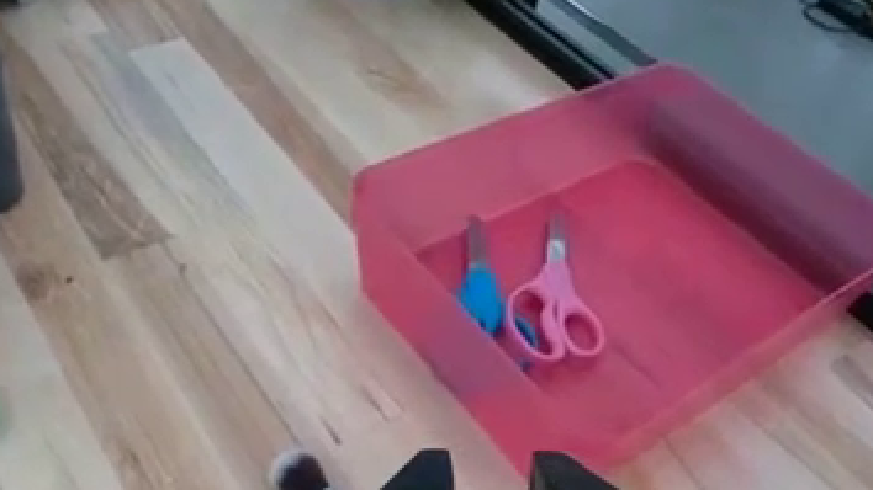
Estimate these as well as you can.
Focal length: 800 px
Consider two statements: the pink scissors at pixel (546,296) is to the right of the dark-handled brush at pixel (299,478), and the pink scissors at pixel (546,296) is to the left of the dark-handled brush at pixel (299,478). Which statement holds, the first claim or the second claim?
A) the first claim B) the second claim
A
If this image had been mistakenly mirrored left-to-right, on which side of the pink scissors at pixel (546,296) would the dark-handled brush at pixel (299,478) appear, right or left?
A) right B) left
A
